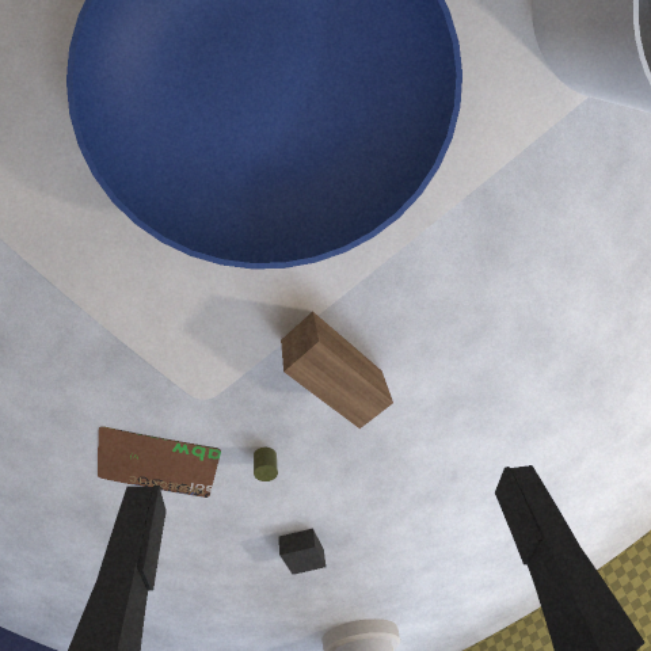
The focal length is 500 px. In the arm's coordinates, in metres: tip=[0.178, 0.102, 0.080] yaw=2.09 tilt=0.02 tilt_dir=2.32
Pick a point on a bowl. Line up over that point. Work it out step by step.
Bowl: pixel (263, 118)
Where the gripper would land: (290, 238)
Error right in the picture ≈ -0.012 m
Error up in the picture ≈ 0.063 m
Picture right, in the arm's axes = (cos(yaw), sin(yaw)) = (cos(2.09), sin(2.09)) = (-0.496, 0.868)
Picture up, in the arm's axes = (-sin(yaw), cos(yaw)) = (-0.868, -0.496)
Move = error right × picture right + error up × picture up = -0.012 × (-0.496, 0.868) + 0.063 × (-0.868, -0.496) = (-0.049, -0.042) m
Goal = tip + move = (0.178, 0.102) + (-0.049, -0.042) = (0.129, 0.060) m
Distance to move = √((-0.049)² + (-0.042)²) = 0.065 m
Already lined up (within 0.02 m)? 0.065 ≥ 0.02, so no
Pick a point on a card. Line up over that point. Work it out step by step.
Card: pixel (156, 461)
Where the gripper would land: (290, 238)
Error right in the picture ≈ -0.097 m
Error up in the picture ≈ -0.161 m
Picture right, in the arm's axes = (cos(yaw), sin(yaw)) = (cos(2.09), sin(2.09)) = (-0.496, 0.868)
Picture up, in the arm's axes = (-sin(yaw), cos(yaw)) = (-0.868, -0.496)
Move = error right × picture right + error up × picture up = -0.097 × (-0.496, 0.868) + (-0.161) × (-0.868, -0.496) = (0.188, -0.004) m
Goal = tip + move = (0.178, 0.102) + (0.188, -0.004) = (0.366, 0.098) m
Distance to move = √(0.188² + (-0.004)²) = 0.188 m
Already lined up (within 0.02 m)? 0.188 ≥ 0.02, so no
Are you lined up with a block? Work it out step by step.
Block: pixel (334, 370)
Where the gripper would land: (290, 238)
Error right in the picture ≈ 0.021 m
Error up in the picture ≈ -0.064 m
Picture right, in the arm's axes = (cos(yaw), sin(yaw)) = (cos(2.09), sin(2.09)) = (-0.496, 0.868)
Picture up, in the arm's axes = (-sin(yaw), cos(yaw)) = (-0.868, -0.496)
Move = error right × picture right + error up × picture up = 0.021 × (-0.496, 0.868) + (-0.064) × (-0.868, -0.496) = (0.045, 0.050) m
Goal = tip + move = (0.178, 0.102) + (0.045, 0.050) = (0.223, 0.152) m
Distance to move = √(0.045² + 0.050²) = 0.067 m
Lined up (within 0.02 m)? 0.067 ≥ 0.02, so no
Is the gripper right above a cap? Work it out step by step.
Cap: pixel (265, 464)
Where the gripper would land: (290, 238)
Error right in the picture ≈ -0.019 m
Error up in the picture ≈ -0.149 m
Picture right, in the arm's axes = (cos(yaw), sin(yaw)) = (cos(2.09), sin(2.09)) = (-0.496, 0.868)
Picture up, in the arm's axes = (-sin(yaw), cos(yaw)) = (-0.868, -0.496)
Move = error right × picture right + error up × picture up = -0.019 × (-0.496, 0.868) + (-0.149) × (-0.868, -0.496) = (0.139, 0.057) m
Goal = tip + move = (0.178, 0.102) + (0.139, 0.057) = (0.317, 0.159) m
Distance to move = √(0.139² + 0.057²) = 0.150 m
Lined up (within 0.02 m)? 0.150 ≥ 0.02, so no
